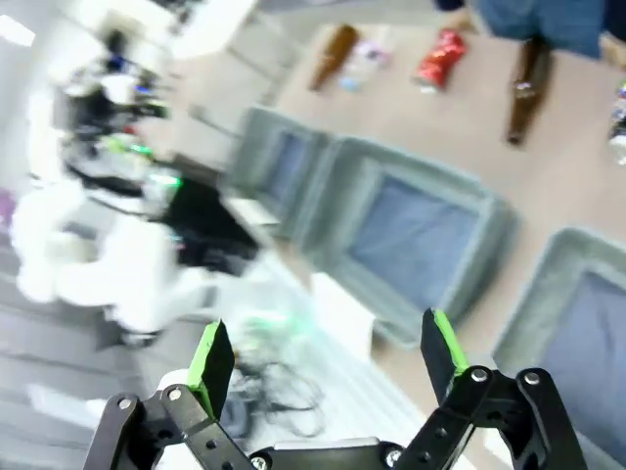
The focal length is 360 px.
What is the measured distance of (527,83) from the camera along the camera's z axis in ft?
1.300

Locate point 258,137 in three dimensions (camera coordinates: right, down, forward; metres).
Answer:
(-0.132, -0.234, 0.766)

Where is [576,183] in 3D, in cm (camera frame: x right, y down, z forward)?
(31.6, -7.1, 34.9)

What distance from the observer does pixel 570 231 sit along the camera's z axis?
27.3 cm

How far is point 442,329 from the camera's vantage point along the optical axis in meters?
0.124

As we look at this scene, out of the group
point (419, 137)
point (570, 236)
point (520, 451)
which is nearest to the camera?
point (520, 451)

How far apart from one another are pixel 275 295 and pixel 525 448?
2.726 feet

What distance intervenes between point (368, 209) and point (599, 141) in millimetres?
368

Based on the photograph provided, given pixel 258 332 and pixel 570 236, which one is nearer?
pixel 570 236

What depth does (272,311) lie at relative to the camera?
86.8 centimetres

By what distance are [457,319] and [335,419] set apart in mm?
374

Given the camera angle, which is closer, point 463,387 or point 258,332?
point 463,387

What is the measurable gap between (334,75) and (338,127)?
0.171 meters

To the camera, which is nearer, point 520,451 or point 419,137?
point 520,451

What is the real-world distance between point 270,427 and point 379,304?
18.88 inches

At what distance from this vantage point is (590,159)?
1.118ft

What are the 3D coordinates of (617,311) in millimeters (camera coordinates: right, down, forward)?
(327, 76, 282)

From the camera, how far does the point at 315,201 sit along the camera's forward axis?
53.7 centimetres

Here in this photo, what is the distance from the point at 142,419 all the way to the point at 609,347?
0.420 meters

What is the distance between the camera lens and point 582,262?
1.029 feet

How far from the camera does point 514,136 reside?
41.1 cm

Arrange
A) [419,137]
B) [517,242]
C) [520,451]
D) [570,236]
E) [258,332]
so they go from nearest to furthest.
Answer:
1. [520,451]
2. [570,236]
3. [517,242]
4. [419,137]
5. [258,332]

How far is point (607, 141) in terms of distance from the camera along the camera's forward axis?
1.069 feet
